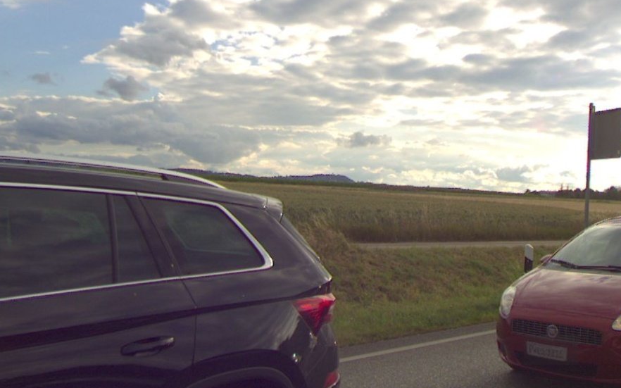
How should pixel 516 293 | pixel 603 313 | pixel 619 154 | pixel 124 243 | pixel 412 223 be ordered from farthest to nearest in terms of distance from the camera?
pixel 412 223 → pixel 619 154 → pixel 516 293 → pixel 603 313 → pixel 124 243

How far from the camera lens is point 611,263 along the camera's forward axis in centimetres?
630

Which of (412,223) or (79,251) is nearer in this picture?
(79,251)

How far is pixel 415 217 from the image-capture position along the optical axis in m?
23.6

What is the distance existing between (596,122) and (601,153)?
0.66m

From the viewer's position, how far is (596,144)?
15.4 meters

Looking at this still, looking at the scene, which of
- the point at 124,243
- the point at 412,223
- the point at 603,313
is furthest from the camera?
the point at 412,223

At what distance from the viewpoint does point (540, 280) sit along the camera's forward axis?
245 inches

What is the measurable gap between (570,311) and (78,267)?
427 cm

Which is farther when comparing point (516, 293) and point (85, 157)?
point (516, 293)

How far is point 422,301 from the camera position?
1169 centimetres

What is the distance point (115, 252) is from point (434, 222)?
20.6 metres

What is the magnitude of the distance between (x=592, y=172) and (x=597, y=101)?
58.0 inches

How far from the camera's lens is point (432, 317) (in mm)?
9392

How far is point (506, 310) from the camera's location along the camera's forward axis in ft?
21.4

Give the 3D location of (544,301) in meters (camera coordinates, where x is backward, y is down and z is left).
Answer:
(-5.88, 0.86, -1.92)

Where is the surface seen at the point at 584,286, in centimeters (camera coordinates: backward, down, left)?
(-586, 74, -224)

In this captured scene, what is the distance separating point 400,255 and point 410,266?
644 millimetres

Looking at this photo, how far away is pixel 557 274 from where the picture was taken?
6257 mm

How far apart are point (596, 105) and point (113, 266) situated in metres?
14.7

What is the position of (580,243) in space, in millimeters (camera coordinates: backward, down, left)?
(-7137, 486, -2685)

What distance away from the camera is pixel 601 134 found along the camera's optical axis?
15381 mm

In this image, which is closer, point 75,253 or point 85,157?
point 75,253
